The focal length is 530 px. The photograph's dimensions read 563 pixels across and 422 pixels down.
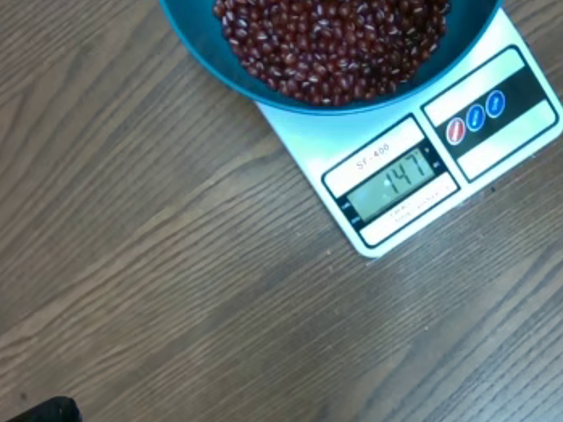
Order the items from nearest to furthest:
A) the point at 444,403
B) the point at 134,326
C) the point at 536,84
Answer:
the point at 536,84 → the point at 444,403 → the point at 134,326

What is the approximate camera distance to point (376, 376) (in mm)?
334

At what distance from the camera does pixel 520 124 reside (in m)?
0.308

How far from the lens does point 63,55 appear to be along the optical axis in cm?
37.0

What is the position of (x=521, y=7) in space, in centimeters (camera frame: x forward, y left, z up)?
(32.5, -15.3, 13.0)

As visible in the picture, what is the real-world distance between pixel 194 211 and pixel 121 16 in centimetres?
13.7

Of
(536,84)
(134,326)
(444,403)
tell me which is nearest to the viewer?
(536,84)

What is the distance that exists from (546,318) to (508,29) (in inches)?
7.15

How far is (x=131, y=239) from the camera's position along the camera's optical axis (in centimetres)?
36.0

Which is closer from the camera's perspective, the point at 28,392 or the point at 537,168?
the point at 537,168

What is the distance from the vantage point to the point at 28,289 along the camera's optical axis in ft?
1.214

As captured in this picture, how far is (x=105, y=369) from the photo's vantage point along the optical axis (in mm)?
361

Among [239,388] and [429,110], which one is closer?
[429,110]

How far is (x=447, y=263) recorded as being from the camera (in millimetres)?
328

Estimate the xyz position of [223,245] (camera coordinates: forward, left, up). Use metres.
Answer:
(0.351, 0.037, -0.023)

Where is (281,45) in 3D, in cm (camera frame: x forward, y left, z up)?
(29.0, -0.1, 8.9)

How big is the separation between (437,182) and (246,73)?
0.130 meters

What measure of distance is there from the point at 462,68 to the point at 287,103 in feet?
0.387

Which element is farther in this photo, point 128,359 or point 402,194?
point 128,359

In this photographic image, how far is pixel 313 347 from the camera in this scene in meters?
0.340

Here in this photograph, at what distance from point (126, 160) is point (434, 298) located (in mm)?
222

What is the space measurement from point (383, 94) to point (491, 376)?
19.3cm

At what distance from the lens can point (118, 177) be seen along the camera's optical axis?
1.189ft
